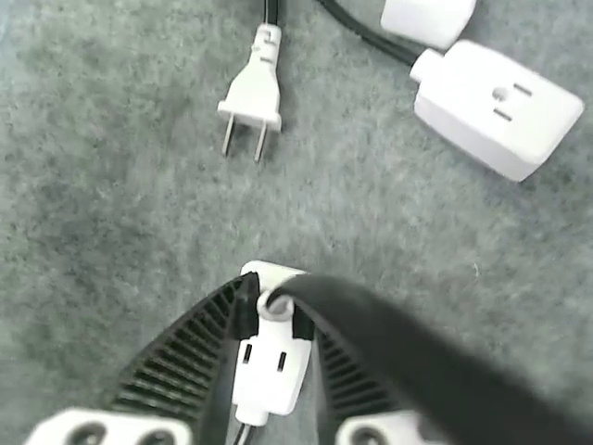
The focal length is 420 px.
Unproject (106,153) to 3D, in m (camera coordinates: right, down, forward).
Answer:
(-0.080, -0.028, 0.167)

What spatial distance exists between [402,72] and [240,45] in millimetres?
66

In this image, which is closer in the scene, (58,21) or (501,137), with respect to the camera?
(501,137)

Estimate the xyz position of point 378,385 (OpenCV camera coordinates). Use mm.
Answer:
(15, 33, 86)

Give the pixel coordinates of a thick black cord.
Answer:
(417, 352)

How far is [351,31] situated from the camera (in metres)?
0.169

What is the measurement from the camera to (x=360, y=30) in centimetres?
16.7

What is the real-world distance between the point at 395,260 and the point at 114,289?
0.360 feet

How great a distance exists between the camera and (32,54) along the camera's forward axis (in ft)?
0.562

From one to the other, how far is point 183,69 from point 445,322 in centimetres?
14.3

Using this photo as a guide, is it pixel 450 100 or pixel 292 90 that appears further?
pixel 292 90

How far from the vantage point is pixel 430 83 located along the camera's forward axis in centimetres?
15.0

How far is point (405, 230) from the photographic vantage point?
16.2cm

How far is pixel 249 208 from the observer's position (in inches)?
6.46

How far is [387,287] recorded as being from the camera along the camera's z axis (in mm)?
161

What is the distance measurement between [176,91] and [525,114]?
0.130m

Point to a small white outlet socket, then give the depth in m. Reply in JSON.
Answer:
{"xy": [269, 362], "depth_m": 0.146}

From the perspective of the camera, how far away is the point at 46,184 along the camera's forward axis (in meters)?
0.167

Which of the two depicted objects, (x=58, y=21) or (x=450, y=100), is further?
(x=58, y=21)
